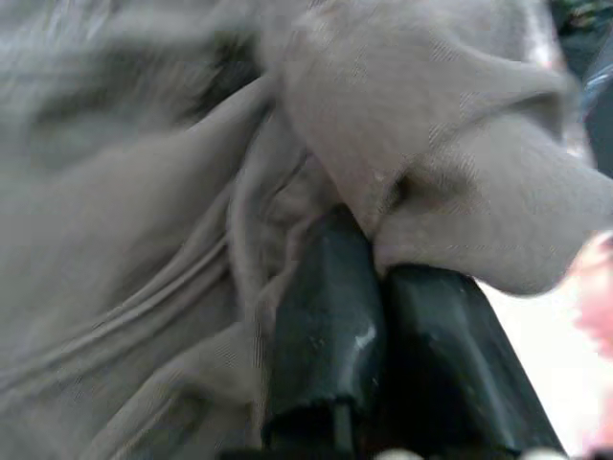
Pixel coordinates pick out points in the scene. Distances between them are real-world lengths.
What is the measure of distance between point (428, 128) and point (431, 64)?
0.039ft

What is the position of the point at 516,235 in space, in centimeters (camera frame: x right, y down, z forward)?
(3.3, 0.2, 5.6)

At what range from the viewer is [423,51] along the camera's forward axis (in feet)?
0.213

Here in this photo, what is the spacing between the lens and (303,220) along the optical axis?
0.300 feet

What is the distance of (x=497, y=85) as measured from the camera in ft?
0.210

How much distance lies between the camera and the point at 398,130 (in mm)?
62

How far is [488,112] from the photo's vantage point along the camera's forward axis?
0.209 feet

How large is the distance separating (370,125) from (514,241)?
2.9 centimetres

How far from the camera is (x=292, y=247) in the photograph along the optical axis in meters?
0.088

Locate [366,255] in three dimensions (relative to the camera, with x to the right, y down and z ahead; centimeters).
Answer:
(1.1, 0.6, 6.2)

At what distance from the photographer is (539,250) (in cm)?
6.0

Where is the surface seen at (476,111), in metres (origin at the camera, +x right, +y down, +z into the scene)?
(0.030, -0.018, 0.064)

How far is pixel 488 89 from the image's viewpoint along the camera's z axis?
2.52 inches

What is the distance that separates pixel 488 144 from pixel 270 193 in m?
0.053

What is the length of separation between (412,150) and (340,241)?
18mm

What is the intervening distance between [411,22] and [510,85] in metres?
0.021

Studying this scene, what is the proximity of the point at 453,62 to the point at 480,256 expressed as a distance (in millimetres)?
33

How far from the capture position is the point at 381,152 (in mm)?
63
